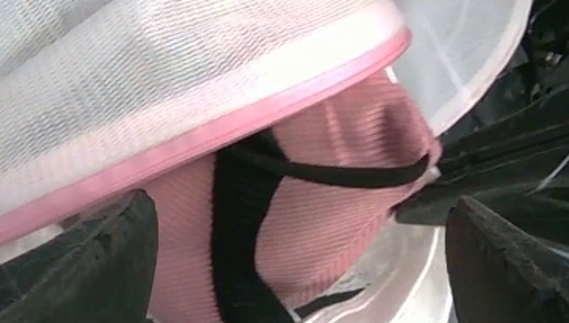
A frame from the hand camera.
Q1. How far is the spot at pixel [74, 259] from the spot at pixel [237, 187]?
[A] 0.29 m
[B] 0.08 m
[C] 0.56 m
[D] 0.15 m
A1. B

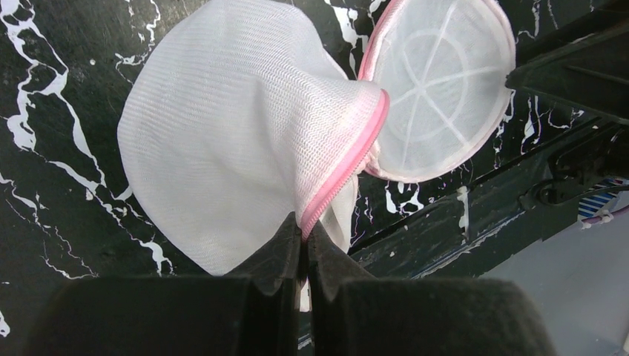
Q2. How far is the spot at pixel [145, 74] from the spot at pixel [257, 36]?
[A] 0.02 m
[B] 0.05 m
[C] 0.03 m
[D] 0.08 m
A2. D

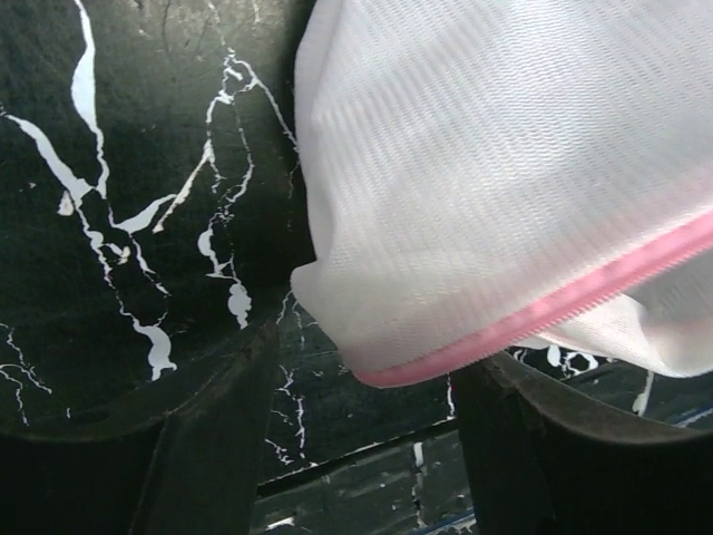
Q3. How far is the spot at pixel [354, 225] from the spot at pixel [309, 98]?
[A] 0.05 m
[B] 0.03 m
A3. A

